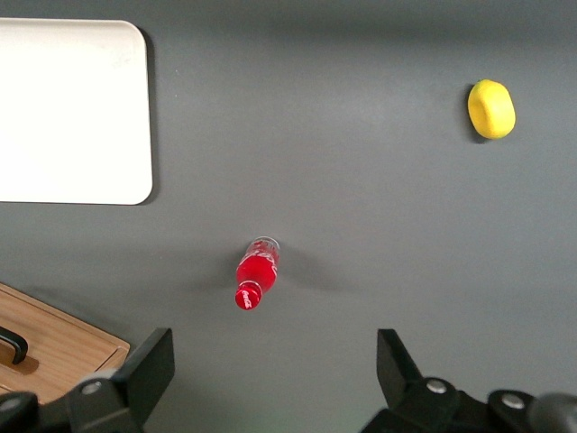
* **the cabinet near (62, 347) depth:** 527 millimetres
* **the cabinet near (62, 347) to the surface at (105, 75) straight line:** 422 millimetres
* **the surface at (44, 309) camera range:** 581 millimetres
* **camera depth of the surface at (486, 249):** 568 millimetres
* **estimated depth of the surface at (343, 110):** 532 millimetres
